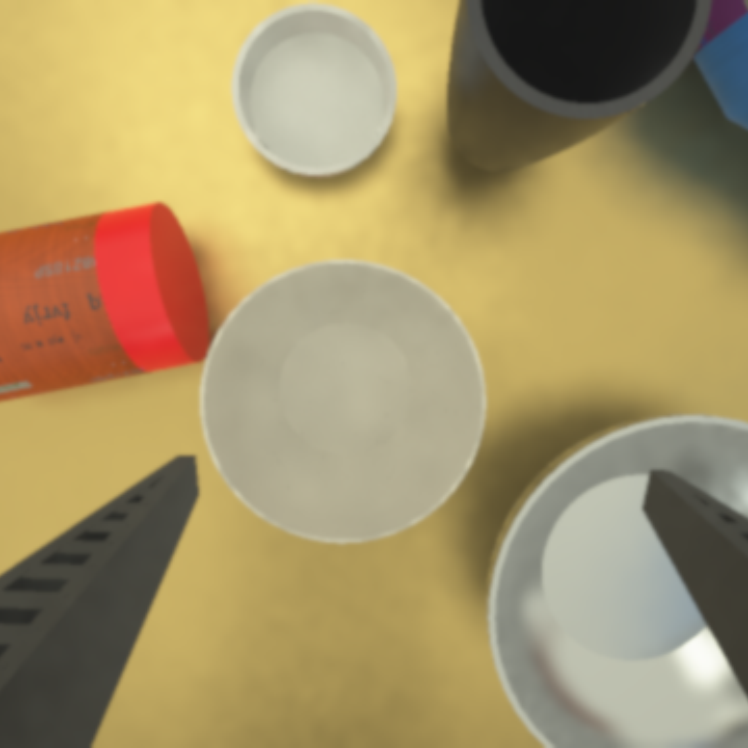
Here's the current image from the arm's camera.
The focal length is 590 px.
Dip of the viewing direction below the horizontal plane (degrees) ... 85°
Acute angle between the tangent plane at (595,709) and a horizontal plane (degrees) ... 43°
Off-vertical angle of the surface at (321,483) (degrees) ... 37°
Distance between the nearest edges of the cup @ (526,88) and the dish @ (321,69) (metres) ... 0.016 m
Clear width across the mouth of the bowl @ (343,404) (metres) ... 0.080 m
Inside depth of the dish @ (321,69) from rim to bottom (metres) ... 0.011 m
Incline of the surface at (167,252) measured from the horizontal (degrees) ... 90°
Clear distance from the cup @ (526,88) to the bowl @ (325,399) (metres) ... 0.043 m
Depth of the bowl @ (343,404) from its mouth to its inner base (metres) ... 0.038 m
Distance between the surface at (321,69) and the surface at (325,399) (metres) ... 0.112 m
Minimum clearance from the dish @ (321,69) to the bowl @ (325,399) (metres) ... 0.034 m
